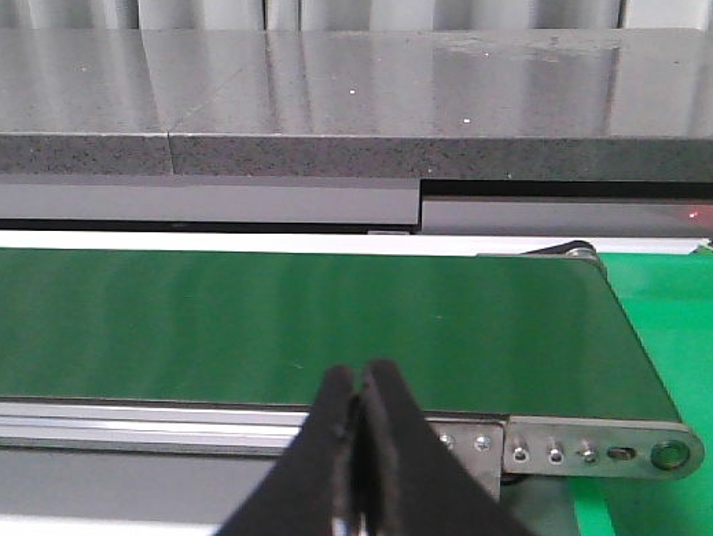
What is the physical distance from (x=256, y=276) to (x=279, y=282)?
0.62 inches

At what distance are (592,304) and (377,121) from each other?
0.984 feet

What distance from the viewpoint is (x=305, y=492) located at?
77 millimetres

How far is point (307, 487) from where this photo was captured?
0.08 meters

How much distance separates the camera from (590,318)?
0.36m

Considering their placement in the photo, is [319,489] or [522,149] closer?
[319,489]

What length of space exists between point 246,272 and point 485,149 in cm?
25.6

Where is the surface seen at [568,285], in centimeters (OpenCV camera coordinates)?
(12.2, 1.0, 39.1)

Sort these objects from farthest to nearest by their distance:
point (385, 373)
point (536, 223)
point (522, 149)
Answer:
point (536, 223) > point (522, 149) > point (385, 373)

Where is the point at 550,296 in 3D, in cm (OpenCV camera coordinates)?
(10.8, 1.6, 38.1)

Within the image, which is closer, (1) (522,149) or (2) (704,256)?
(2) (704,256)

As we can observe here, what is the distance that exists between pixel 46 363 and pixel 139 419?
0.06 m

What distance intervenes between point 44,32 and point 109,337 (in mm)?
916

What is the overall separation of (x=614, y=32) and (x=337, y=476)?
3.659 feet

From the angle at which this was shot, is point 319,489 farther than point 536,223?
No

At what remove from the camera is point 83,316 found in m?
0.37

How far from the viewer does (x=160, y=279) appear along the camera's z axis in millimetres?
403

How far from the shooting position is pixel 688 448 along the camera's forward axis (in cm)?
28.7

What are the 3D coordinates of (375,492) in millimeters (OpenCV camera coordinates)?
(2, 28, 88)

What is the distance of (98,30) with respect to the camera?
1091 millimetres

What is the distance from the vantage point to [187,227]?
2.071 ft

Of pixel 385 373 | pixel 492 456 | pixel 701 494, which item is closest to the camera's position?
pixel 385 373

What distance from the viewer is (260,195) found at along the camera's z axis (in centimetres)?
60.9
